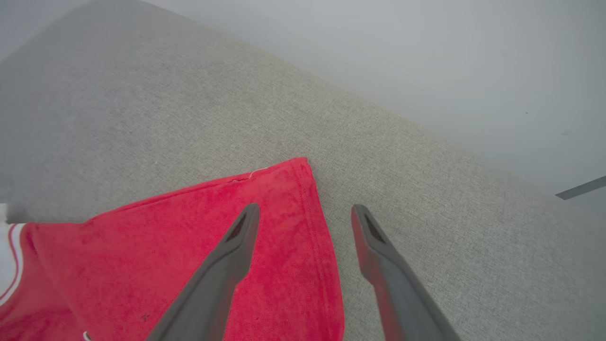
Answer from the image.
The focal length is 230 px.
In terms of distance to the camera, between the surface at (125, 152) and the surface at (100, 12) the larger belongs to the surface at (100, 12).
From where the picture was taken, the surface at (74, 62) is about 323 mm away.
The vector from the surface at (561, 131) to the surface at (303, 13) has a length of 443 mm.
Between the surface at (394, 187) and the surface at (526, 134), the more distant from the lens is the surface at (526, 134).
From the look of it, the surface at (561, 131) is 333 mm from the camera.
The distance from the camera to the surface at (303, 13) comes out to 403 mm.
